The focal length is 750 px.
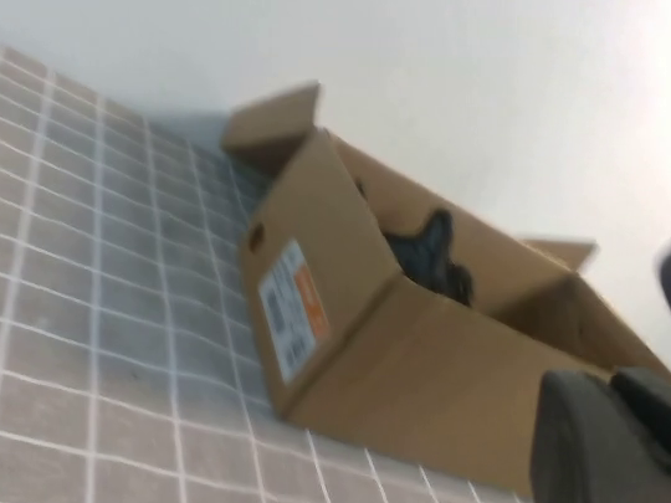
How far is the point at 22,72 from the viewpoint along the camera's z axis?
0.663 meters

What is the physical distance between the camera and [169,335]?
0.470m

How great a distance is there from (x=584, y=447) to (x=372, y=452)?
42.6 centimetres

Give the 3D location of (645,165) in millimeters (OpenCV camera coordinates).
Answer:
(369, -102, 922)

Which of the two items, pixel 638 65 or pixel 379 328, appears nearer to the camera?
pixel 379 328

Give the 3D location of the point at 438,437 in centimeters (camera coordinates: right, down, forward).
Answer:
(6.7, 12.3, 49.5)

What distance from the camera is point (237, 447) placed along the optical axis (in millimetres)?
422

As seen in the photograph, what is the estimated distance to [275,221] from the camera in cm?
58.1

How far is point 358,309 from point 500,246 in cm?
28.8

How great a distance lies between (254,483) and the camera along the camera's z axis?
40.6cm

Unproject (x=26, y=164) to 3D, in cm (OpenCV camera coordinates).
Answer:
(-22.0, -6.2, 53.8)

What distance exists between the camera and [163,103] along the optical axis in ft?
2.461

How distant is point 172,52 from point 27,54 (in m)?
0.130

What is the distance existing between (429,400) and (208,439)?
14.2 cm

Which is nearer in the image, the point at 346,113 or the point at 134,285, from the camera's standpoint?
the point at 134,285

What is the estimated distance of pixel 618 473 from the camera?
8.1cm

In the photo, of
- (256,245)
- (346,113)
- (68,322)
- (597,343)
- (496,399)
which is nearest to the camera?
(68,322)

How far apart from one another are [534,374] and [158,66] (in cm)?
46.5

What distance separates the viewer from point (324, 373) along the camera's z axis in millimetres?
445

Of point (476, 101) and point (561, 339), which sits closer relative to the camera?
point (561, 339)

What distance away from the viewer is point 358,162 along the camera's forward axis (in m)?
0.608

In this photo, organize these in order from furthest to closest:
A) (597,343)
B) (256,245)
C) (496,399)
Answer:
(597,343) → (256,245) → (496,399)

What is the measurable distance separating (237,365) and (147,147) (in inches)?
11.47
